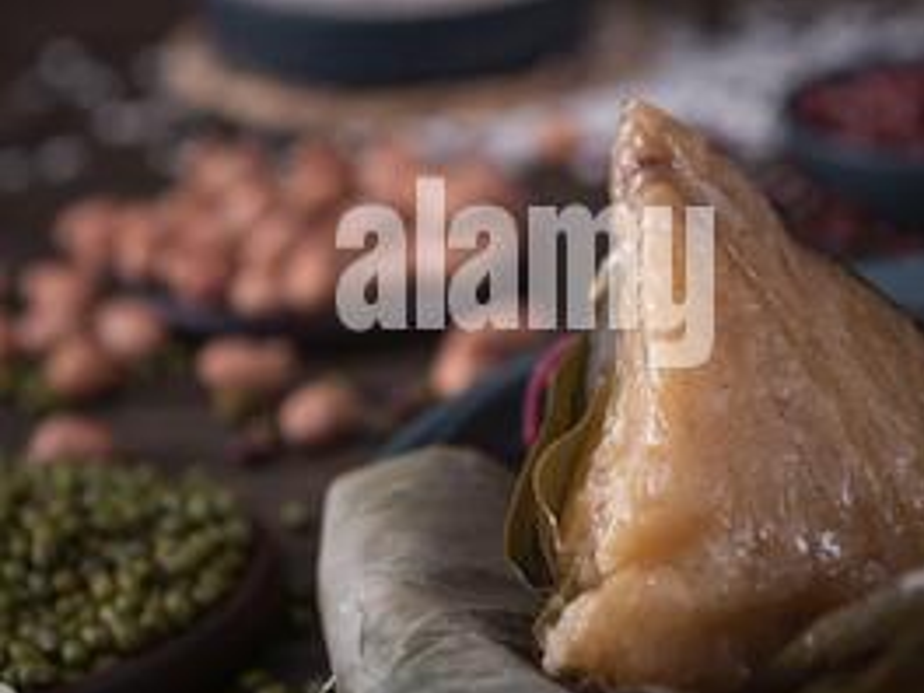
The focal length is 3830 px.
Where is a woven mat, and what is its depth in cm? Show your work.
Position in the image: (397, 103)
Opposite edges: (173, 96), (645, 61)
Size in the image = √((645 - 173)² + (96 - 61)²) = 473 px
Real size ≈ 16.3 cm
Depth = focal length · real size / size in the image = 3830 · 16.3 / 473 = 132.0 cm
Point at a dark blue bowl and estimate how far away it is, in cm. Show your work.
Position in the image: (390, 29)
Opposite edges: (197, 5), (589, 12)
Size in the image = √((589 - 197)² + (12 - 5)²) = 392 px
Real size ≈ 13.4 cm
Depth = focal length · real size / size in the image = 3830 · 13.4 / 392 = 130.9 cm
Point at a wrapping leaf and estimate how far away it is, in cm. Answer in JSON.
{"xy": [425, 624], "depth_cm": 76.3}
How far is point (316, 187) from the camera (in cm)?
113.3
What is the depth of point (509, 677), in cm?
73.9
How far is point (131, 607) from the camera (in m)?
0.848
